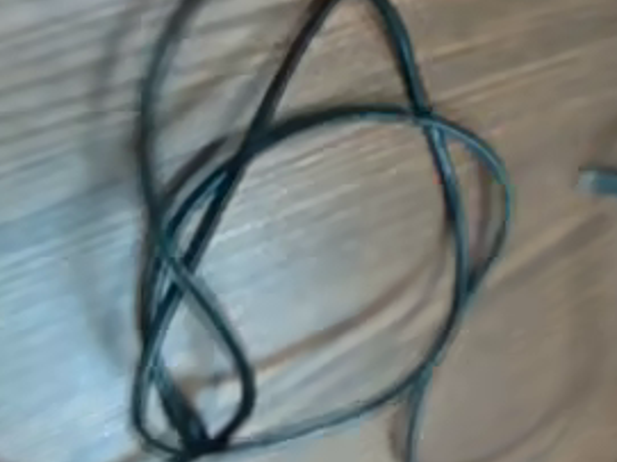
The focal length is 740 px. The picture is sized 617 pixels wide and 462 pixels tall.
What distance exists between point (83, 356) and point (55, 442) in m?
0.04

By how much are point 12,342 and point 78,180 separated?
57 mm

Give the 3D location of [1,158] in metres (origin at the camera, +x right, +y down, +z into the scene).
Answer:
(-0.086, -0.020, 0.203)

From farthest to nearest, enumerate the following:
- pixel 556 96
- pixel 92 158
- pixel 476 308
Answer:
1. pixel 476 308
2. pixel 556 96
3. pixel 92 158

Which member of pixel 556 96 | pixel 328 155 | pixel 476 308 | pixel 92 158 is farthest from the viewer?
pixel 476 308

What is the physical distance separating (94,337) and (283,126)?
0.09 metres

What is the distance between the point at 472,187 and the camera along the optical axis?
0.28m

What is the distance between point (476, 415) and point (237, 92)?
0.662 feet

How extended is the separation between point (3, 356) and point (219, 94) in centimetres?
10.6

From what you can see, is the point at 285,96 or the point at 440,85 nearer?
the point at 285,96

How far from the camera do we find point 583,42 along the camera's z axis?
10.93 inches

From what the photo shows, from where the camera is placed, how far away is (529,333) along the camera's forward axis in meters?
0.34

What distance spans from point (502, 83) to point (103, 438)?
0.624ft

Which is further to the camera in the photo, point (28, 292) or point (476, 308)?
point (476, 308)

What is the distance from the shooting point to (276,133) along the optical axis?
238 millimetres

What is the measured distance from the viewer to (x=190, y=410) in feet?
0.89

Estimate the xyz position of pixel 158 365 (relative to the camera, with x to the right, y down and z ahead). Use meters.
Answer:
(-0.052, 0.046, 0.255)

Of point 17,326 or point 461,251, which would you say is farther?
point 461,251

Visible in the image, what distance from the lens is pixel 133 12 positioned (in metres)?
0.20

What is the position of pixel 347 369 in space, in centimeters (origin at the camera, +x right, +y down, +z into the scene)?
(1.5, 5.5, 29.6)

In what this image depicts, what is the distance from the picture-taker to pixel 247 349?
26.9 cm

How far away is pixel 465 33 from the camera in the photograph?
253 mm

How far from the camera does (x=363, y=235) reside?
271 mm
